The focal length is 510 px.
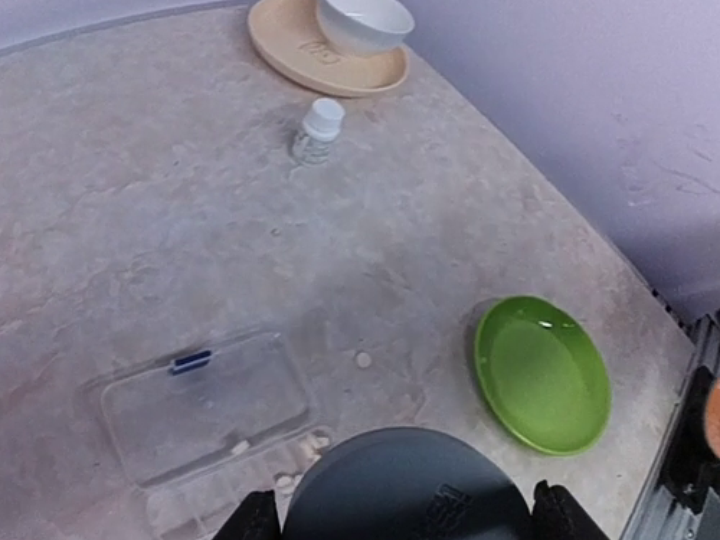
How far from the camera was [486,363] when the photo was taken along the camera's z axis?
396 mm

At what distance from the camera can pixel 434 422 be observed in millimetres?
362

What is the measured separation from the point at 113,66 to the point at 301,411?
1.212ft

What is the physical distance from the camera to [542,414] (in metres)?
0.396

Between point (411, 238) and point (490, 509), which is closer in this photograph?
point (490, 509)

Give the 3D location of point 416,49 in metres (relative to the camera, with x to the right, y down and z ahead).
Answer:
(0.088, -0.354, 0.763)

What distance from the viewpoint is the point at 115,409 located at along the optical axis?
0.282 m

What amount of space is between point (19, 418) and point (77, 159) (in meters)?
0.211

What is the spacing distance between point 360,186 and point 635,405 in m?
0.354

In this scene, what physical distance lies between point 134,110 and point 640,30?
1.912 feet

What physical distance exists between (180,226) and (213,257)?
3.6 cm

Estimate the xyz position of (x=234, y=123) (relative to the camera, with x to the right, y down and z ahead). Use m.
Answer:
(-0.119, -0.136, 0.452)

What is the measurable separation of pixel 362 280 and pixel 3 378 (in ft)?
0.911

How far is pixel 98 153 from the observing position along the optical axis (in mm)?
376

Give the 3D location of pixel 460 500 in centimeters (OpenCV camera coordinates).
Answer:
(1.8, 4.3, 8.8)

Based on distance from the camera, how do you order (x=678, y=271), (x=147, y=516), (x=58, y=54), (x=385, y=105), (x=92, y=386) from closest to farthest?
(x=147, y=516) < (x=92, y=386) < (x=58, y=54) < (x=385, y=105) < (x=678, y=271)

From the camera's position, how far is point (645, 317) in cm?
54.3

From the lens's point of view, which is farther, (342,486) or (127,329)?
(127,329)

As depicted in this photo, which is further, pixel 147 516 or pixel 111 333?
pixel 111 333

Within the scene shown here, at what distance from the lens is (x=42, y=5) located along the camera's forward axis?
413 millimetres

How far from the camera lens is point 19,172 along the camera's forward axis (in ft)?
1.102

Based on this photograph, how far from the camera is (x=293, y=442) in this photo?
31.6cm

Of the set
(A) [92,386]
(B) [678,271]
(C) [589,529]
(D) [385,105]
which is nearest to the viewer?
(C) [589,529]
